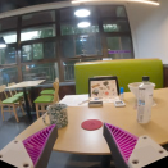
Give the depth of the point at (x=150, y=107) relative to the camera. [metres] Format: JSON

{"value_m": 0.390}

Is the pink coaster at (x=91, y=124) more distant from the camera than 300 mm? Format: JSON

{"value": true}

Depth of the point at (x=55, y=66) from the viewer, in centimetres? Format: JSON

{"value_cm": 335.3}

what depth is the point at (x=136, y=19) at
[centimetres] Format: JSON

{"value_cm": 242.5}

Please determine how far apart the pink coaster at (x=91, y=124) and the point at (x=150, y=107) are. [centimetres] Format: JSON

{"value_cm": 25.8}

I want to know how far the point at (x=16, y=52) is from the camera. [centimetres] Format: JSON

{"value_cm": 306.6}

